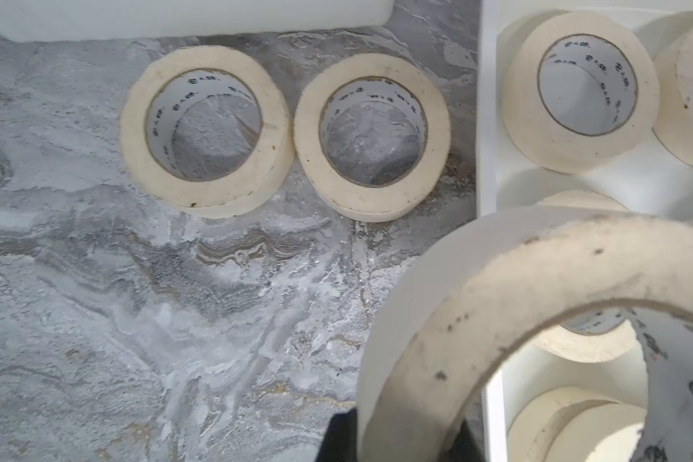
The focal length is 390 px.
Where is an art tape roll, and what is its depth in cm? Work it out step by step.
Pixel: (198, 73)
Endpoints: (120, 141), (289, 123)
Apparent size = sqrt((289 - 120)^2 + (141 - 123)^2) = 170 px
Physical size ≈ 11.6 cm
Distance from the camera = focal length * physical size / apparent size = 390 * 11.6 / 170 = 26.6 cm
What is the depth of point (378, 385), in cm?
7.9
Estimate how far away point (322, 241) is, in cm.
30.1
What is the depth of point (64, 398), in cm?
26.9
